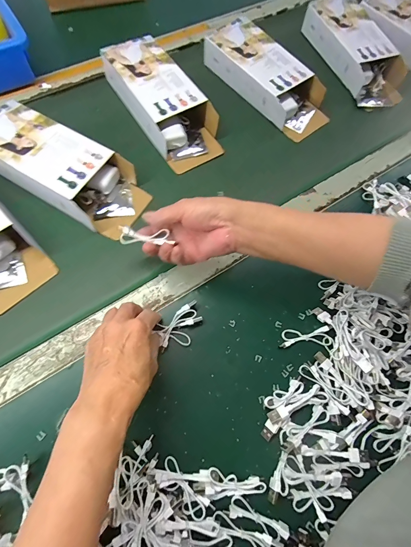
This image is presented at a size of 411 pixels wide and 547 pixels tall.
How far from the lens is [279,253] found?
30.9 centimetres

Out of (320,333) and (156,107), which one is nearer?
(320,333)

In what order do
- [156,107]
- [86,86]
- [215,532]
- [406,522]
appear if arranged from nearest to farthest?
1. [406,522]
2. [215,532]
3. [156,107]
4. [86,86]

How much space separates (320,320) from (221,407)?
0.556ft

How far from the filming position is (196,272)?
0.413 meters

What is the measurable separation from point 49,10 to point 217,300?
2.295ft

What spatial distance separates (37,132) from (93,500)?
45.5 centimetres

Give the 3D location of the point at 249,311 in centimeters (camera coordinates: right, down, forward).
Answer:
(6.0, 5.1, 39.3)

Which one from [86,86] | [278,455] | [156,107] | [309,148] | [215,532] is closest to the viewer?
[215,532]

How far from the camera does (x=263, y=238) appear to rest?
30.4cm

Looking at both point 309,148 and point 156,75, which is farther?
point 309,148

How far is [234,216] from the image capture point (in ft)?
1.002

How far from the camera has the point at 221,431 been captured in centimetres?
33.9

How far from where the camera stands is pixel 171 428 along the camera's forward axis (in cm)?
33.5

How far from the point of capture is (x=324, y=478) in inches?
12.58

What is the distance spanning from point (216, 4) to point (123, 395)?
1437mm

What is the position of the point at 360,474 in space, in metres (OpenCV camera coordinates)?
(0.176, 0.229, 0.330)

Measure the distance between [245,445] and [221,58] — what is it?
0.623m

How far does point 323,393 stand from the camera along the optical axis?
0.353 meters

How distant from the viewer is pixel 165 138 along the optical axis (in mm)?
454

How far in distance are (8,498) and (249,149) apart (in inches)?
27.90

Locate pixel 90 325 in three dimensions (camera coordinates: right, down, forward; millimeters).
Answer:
(-148, 67, 376)
